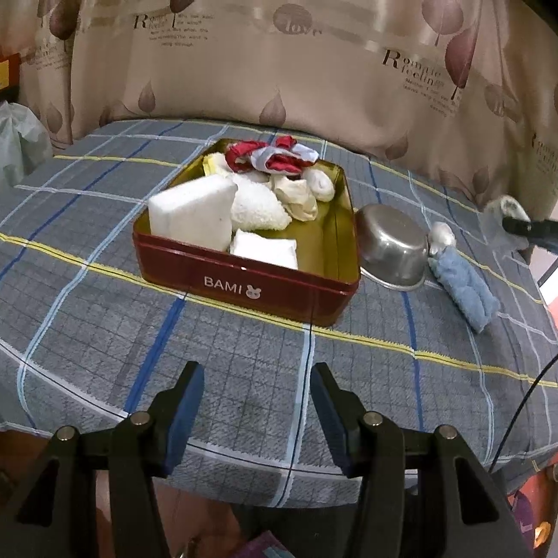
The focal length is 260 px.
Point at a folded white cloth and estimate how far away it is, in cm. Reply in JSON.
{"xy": [265, 248], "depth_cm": 22.8}
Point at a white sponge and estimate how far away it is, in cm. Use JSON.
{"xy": [192, 213], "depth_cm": 17.8}
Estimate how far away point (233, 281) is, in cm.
18.7
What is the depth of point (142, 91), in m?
0.420
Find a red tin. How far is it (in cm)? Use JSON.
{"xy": [243, 286], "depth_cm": 19.0}
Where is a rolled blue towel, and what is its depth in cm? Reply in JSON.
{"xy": [462, 292], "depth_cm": 24.6}
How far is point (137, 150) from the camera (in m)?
0.369
